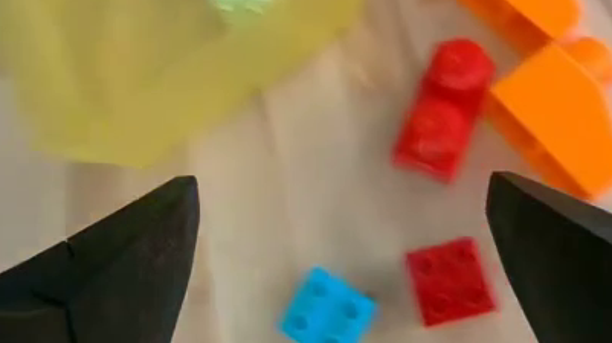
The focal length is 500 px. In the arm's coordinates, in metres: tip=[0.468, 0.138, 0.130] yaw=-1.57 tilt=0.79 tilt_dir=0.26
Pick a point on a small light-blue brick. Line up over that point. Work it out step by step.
Small light-blue brick: pixel (325, 314)
Spot straight below the gripper: (401, 264)
Gap right in the image ≈ -0.034 m
Gap up in the image ≈ -0.020 m
Image right, in the arm's axes = (cos(yaw), sin(yaw)) = (cos(-1.57), sin(-1.57)) = (0.001, -1.000)
Image up, in the arm's axes = (-sin(yaw), cos(yaw)) = (1.000, 0.001)
Move = gap right · image right + gap up · image up = -0.034 · (0.001, -1.000) + (-0.020) · (1.000, 0.001) = (-0.020, 0.034) m
New position = tip + move = (0.468, 0.138) + (-0.020, 0.034) = (0.448, 0.172) m
Length of the move = √((-0.020)² + 0.034²) = 0.039 m
Lined up before the move (within 0.02 m)? 0.039 ≥ 0.02, so no
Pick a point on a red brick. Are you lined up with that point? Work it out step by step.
Red brick: pixel (441, 108)
Spot straight below the gripper: (401, 264)
Gap right in the image ≈ 0.023 m
Gap up in the image ≈ 0.063 m
Image right, in the arm's axes = (cos(yaw), sin(yaw)) = (cos(-1.57), sin(-1.57)) = (0.001, -1.000)
Image up, in the arm's axes = (-sin(yaw), cos(yaw)) = (1.000, 0.001)
Move = gap right · image right + gap up · image up = 0.023 · (0.001, -1.000) + 0.063 · (1.000, 0.001) = (0.063, -0.023) m
New position = tip + move = (0.468, 0.138) + (0.063, -0.023) = (0.531, 0.115) m
Length of the move = √(0.063² + (-0.023)²) = 0.067 m
Lined up (within 0.02 m)? 0.067 ≥ 0.02, so no
